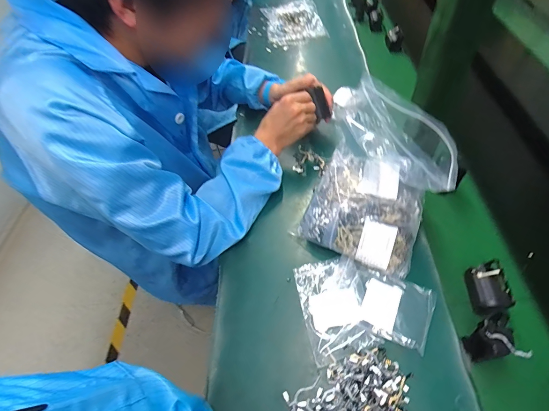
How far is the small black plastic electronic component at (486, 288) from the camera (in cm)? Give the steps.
Edge pixels: (480, 264), (496, 313)
Real span: about 7.6 cm
Apparent span = sqrt((496 - 480)^2 + (313 - 264)^2) = 52 px
Focal length: about 310 px
Distance from the camera = focal length * real span / apparent span = 310 * 7.6 / 52 = 45.3 cm
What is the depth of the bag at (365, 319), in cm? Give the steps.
Edge pixels: (299, 299), (436, 300)
Real span: about 20.3 cm
Apparent span = sqrt((436 - 299)^2 + (300 - 299)^2) = 137 px
Distance from the camera = focal length * real span / apparent span = 310 * 20.3 / 137 = 45.9 cm
